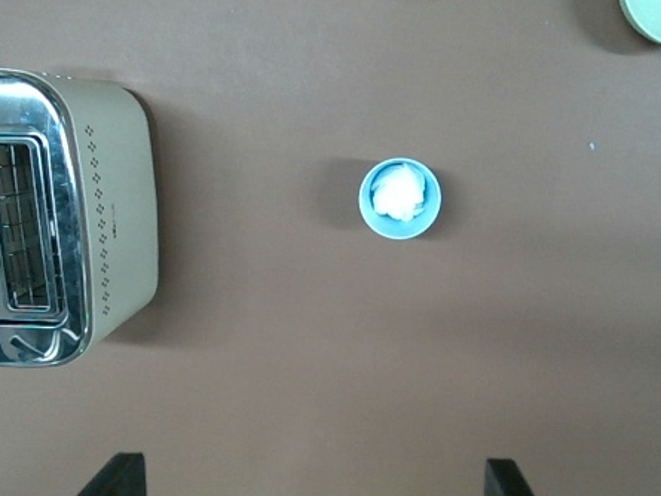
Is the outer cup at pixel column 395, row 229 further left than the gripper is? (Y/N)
N.
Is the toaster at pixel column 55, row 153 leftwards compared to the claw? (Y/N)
Y.
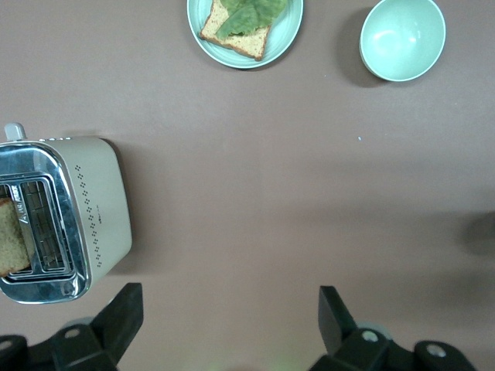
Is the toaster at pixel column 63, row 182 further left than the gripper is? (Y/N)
Y.
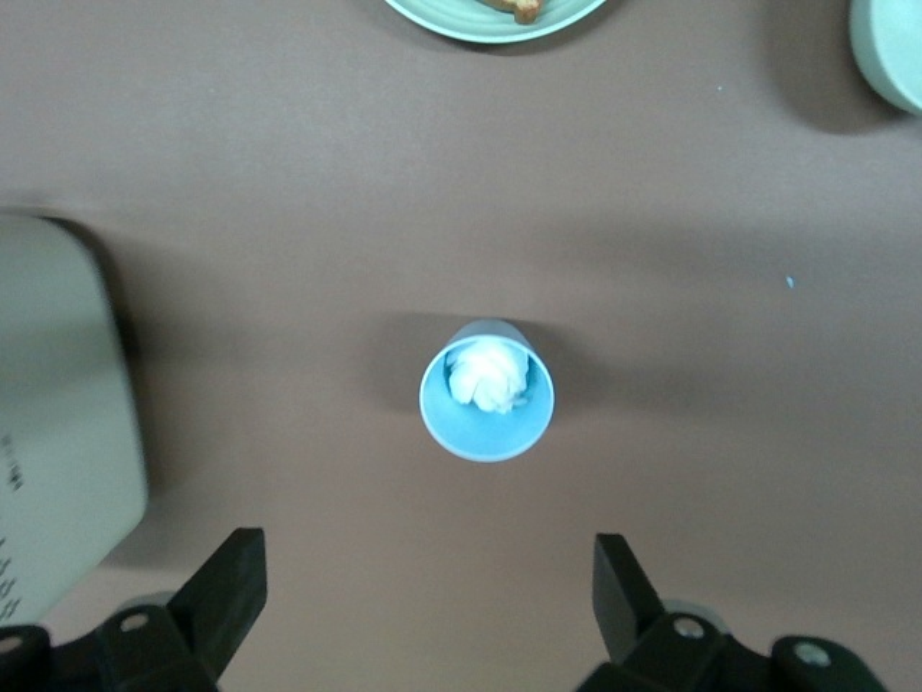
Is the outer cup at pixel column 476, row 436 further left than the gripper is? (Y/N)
N.
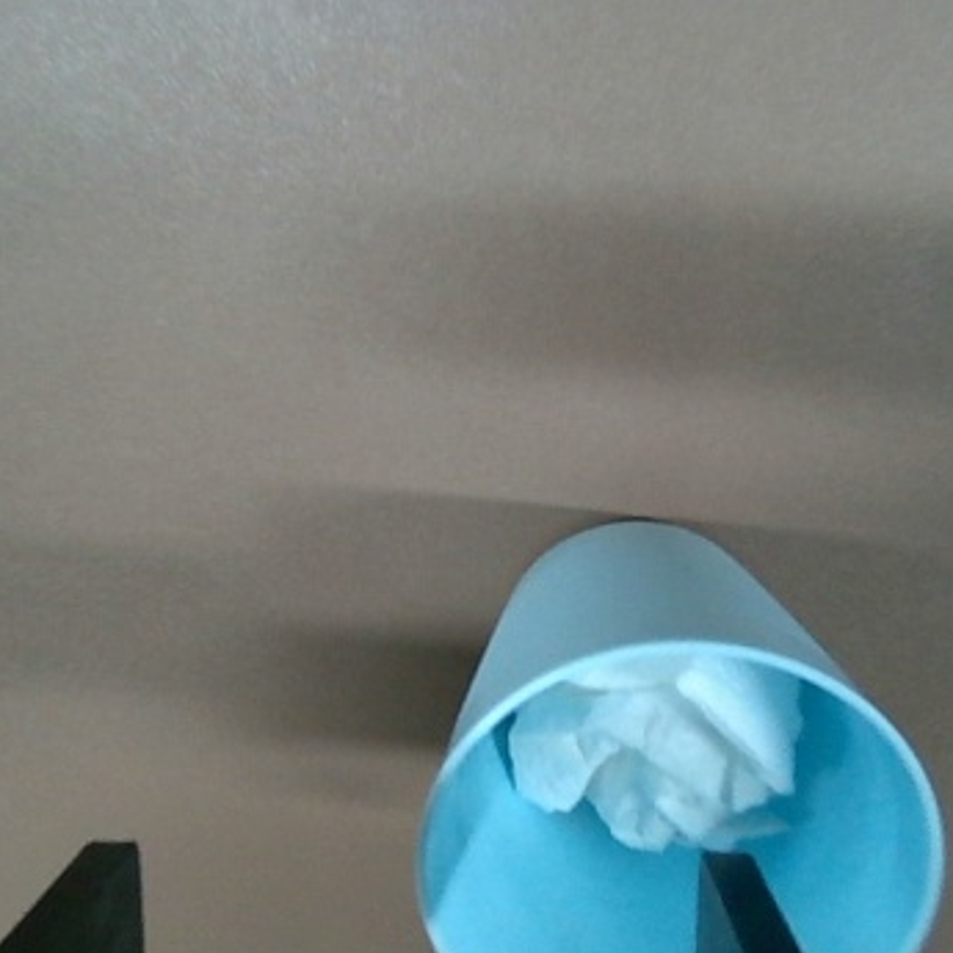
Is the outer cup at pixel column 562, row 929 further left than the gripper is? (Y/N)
N.
